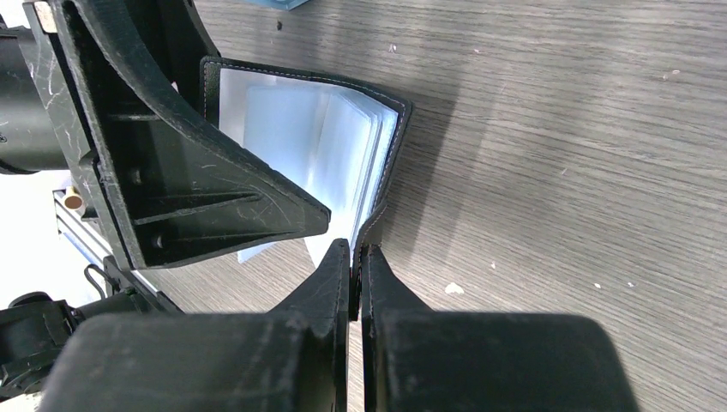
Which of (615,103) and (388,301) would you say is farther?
(615,103)

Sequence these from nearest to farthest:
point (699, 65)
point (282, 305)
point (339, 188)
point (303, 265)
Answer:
point (282, 305)
point (699, 65)
point (339, 188)
point (303, 265)

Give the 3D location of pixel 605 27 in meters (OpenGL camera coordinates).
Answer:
(0.091, 0.068, -0.138)

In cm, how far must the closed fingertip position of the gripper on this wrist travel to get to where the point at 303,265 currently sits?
13.1

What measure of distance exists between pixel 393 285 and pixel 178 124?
0.300 feet

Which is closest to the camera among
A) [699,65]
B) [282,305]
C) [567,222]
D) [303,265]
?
[282,305]

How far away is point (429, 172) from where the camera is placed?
195 millimetres

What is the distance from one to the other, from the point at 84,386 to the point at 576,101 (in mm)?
171

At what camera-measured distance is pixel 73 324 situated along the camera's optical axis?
1.264ft

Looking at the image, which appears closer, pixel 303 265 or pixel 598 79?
pixel 598 79

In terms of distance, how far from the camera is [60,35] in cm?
10.4

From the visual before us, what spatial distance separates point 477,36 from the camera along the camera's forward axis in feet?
0.546

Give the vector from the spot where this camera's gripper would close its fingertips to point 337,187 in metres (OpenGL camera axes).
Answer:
(-0.011, 0.027, -0.042)

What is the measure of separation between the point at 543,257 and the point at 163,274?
0.402 m

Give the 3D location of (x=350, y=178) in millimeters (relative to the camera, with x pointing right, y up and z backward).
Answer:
(-8, 14, -181)

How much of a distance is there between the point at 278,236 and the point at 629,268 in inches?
5.86

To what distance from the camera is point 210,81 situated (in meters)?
0.197

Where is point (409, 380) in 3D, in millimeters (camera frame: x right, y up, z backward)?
(4, -15, -31)

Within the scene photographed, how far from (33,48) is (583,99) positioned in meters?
0.197

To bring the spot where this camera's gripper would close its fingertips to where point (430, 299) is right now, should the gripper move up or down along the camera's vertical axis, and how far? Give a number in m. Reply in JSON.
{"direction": "down", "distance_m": 0.035}

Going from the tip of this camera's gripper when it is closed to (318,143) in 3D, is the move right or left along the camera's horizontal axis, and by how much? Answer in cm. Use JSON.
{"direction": "left", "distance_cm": 2.3}

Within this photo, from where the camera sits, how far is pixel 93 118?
4.54 inches

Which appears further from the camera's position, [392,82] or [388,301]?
[392,82]

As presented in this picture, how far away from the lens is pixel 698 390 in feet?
0.473

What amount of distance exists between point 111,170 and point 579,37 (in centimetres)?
17.9

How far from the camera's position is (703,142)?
0.423 feet

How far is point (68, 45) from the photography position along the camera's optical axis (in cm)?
10.5
